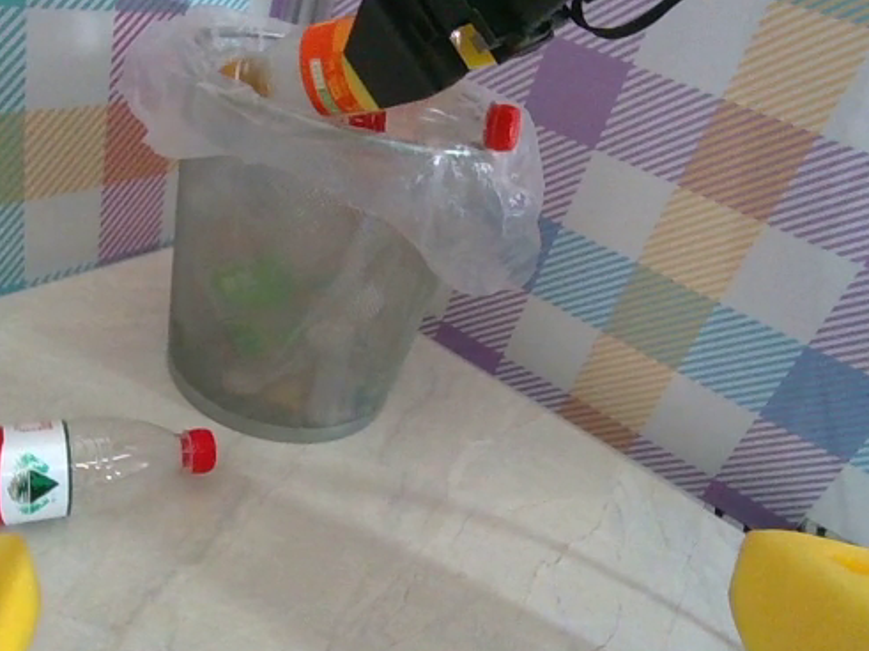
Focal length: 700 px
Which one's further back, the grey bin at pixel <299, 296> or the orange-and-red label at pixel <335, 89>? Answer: the grey bin
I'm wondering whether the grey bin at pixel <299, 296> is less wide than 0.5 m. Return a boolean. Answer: true
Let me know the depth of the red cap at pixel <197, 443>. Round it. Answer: 20 in
